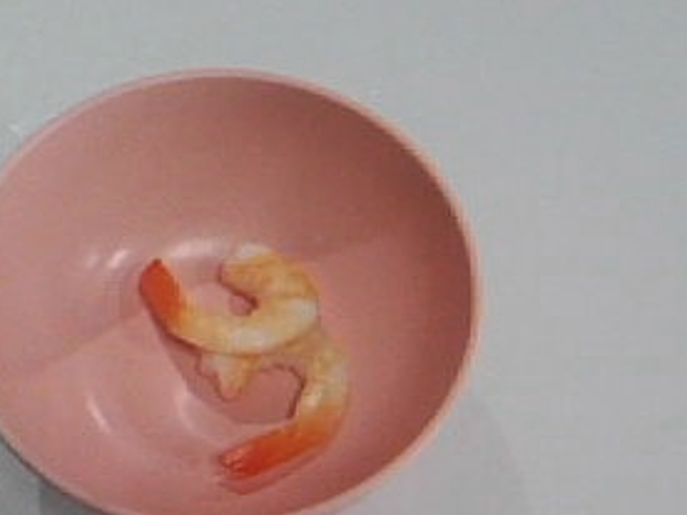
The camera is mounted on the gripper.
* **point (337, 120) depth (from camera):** 345 mm
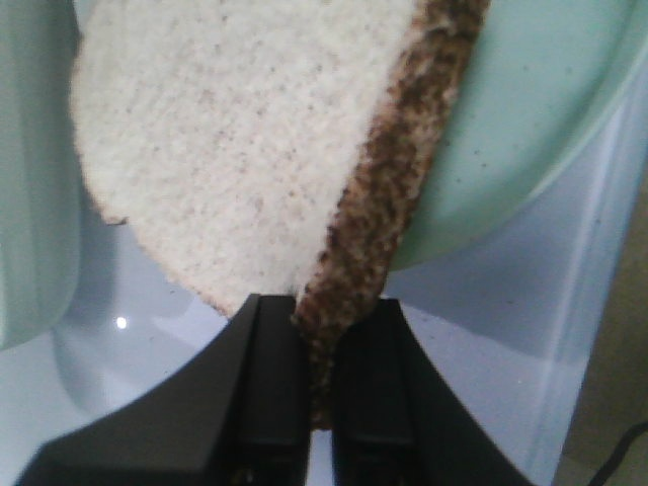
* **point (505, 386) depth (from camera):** 147 mm
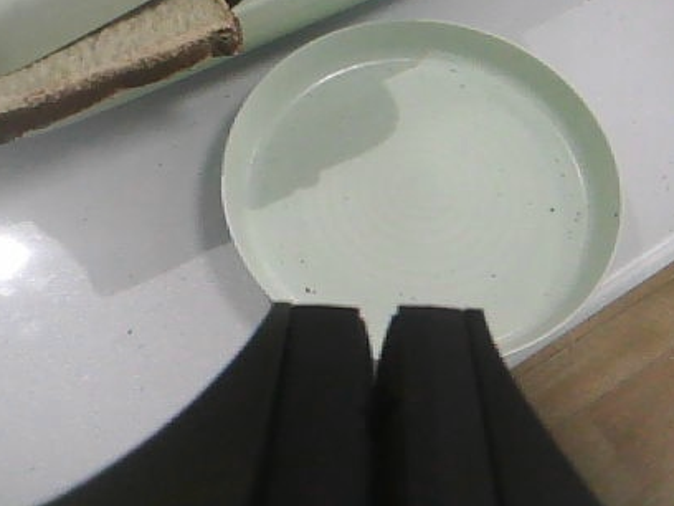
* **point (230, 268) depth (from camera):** 370 mm
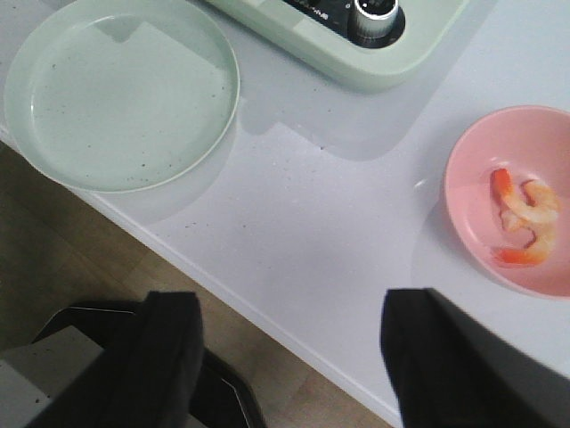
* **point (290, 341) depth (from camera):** 319 mm
